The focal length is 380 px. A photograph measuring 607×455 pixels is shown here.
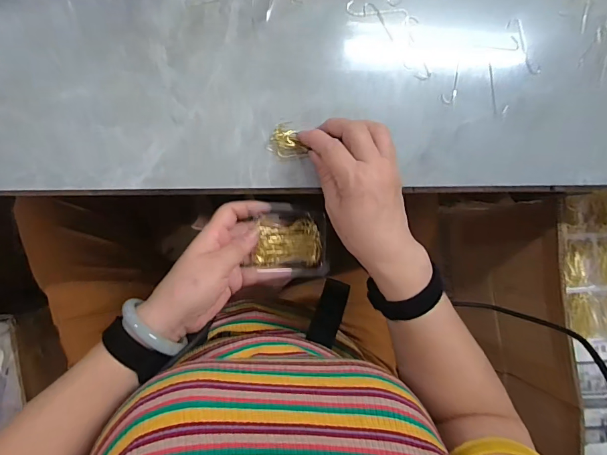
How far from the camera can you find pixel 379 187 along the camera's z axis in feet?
1.080

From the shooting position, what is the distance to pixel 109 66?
0.329 meters

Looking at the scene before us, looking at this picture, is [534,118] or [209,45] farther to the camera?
[534,118]

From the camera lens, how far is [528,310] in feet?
1.987

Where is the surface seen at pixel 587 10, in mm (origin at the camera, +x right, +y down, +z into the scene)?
(314, -242, 459)

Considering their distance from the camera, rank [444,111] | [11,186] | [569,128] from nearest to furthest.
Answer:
1. [11,186]
2. [444,111]
3. [569,128]

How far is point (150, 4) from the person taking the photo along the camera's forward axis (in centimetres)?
33.5

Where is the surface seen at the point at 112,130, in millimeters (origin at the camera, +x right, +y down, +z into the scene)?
(-172, -87, 329)

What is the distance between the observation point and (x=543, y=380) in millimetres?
617

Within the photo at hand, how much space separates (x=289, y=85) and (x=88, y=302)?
1.393 feet

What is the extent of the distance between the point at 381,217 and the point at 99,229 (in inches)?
16.55

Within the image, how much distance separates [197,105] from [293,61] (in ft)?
0.336

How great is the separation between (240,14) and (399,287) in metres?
0.291

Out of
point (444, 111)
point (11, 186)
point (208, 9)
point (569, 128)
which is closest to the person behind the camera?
point (11, 186)

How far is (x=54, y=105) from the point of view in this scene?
32.4 cm

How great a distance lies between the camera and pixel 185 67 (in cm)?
34.6

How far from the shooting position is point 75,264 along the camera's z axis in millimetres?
524

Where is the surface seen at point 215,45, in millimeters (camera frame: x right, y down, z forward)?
(-83, -170, 352)

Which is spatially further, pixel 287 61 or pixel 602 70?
pixel 602 70

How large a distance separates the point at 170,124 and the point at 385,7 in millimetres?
244

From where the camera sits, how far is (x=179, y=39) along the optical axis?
343mm

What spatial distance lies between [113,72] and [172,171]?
0.336 feet
